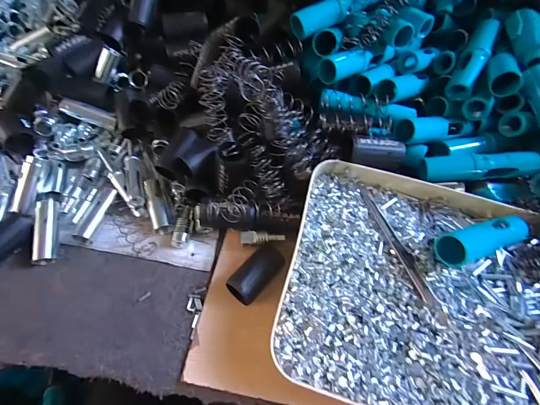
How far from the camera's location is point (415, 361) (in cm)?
25.5

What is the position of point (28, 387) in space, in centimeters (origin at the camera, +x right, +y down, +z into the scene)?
(-53.7, 40.9, 68.0)

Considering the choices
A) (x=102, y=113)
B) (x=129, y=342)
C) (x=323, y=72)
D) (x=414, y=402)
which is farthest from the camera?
(x=102, y=113)

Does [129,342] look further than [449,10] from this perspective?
No

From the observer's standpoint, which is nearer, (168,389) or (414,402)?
(414,402)

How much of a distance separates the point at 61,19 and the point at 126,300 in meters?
0.504

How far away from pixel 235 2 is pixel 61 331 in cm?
45.3

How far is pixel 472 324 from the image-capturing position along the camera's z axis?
0.266 m

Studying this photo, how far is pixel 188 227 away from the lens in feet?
1.163

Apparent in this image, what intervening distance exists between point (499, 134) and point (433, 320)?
0.825 feet

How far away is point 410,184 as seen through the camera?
0.335 m

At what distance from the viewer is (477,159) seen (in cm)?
32.9

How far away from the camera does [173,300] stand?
0.321m

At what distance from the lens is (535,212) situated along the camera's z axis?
1.023ft

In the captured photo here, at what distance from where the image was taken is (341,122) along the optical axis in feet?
1.118

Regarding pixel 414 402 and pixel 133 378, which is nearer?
pixel 414 402

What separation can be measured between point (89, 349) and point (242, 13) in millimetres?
447

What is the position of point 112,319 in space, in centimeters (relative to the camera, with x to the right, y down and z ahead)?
(-16.1, 11.8, 30.8)

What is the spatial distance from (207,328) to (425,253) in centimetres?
23.2

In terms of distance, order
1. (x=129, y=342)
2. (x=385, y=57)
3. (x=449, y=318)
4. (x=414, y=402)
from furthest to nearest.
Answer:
1. (x=385, y=57)
2. (x=129, y=342)
3. (x=449, y=318)
4. (x=414, y=402)

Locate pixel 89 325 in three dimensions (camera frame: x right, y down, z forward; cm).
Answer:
(-18.2, 12.4, 30.5)

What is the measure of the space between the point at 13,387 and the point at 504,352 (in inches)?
36.04

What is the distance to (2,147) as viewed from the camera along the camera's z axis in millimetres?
366
